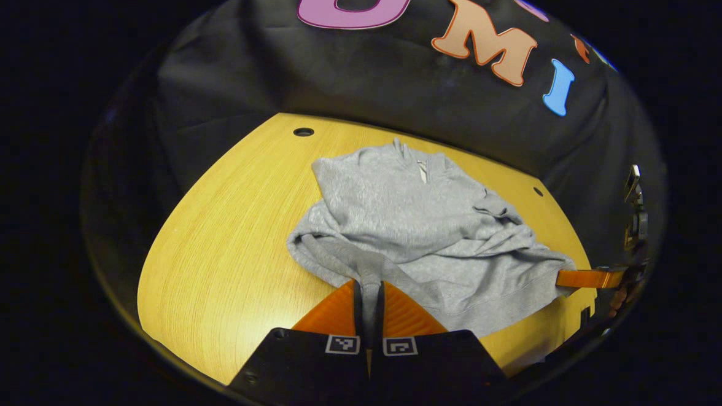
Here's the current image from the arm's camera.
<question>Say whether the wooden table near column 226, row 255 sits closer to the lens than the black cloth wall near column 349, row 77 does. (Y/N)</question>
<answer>Y</answer>
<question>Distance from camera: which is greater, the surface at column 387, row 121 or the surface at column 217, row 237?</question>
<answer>The surface at column 387, row 121</answer>
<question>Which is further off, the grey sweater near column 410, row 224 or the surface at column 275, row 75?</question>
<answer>The surface at column 275, row 75</answer>
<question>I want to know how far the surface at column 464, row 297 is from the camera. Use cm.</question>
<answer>20.4 centimetres</answer>
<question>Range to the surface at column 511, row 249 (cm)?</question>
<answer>24.2 centimetres</answer>
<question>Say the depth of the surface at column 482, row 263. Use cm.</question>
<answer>25.0 centimetres</answer>
